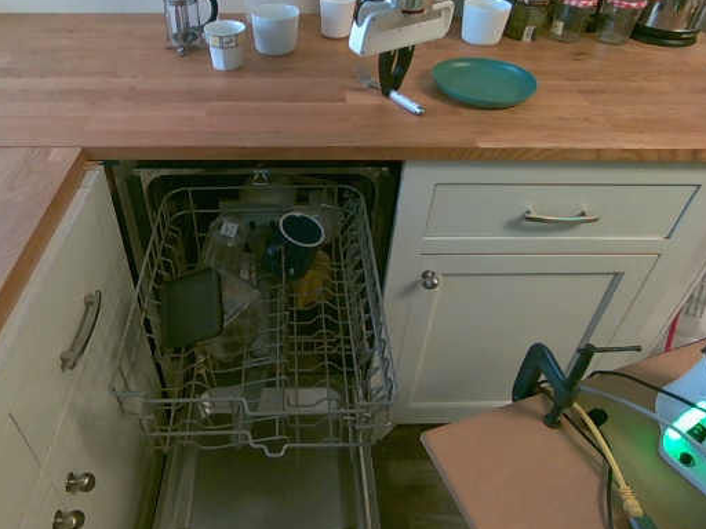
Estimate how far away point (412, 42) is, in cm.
93.2
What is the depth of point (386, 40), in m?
0.898
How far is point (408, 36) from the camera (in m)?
0.918
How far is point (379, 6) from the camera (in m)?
0.865
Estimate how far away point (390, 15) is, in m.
0.870
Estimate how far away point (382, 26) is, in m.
0.879
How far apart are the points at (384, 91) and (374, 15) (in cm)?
16.3
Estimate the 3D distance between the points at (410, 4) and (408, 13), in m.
0.022
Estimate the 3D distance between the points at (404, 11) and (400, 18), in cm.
1.5
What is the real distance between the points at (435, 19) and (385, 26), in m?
0.107
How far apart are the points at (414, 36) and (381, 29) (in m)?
0.078
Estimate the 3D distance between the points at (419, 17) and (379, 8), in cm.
9.2
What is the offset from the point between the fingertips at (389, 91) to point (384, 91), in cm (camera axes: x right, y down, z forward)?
-1.4, 0.4, -2.1
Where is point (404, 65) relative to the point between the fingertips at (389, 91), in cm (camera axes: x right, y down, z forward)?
2.0, -3.9, -3.6
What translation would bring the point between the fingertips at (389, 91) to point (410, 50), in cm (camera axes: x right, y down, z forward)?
2.6, -6.1, -5.2
